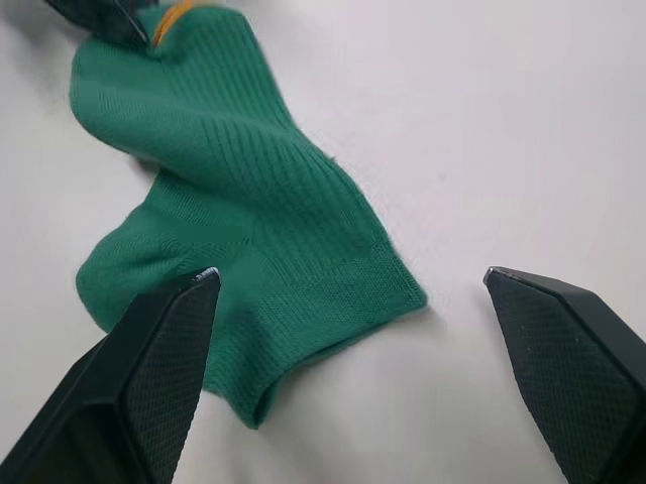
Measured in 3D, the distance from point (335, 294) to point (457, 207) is 5 cm.
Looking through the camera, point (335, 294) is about 11 cm away.
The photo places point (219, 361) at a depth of 11 cm.
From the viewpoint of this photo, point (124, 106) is 13 cm away.
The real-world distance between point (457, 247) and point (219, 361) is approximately 8 cm.
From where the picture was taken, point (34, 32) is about 18 cm away.
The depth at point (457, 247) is 12 cm.
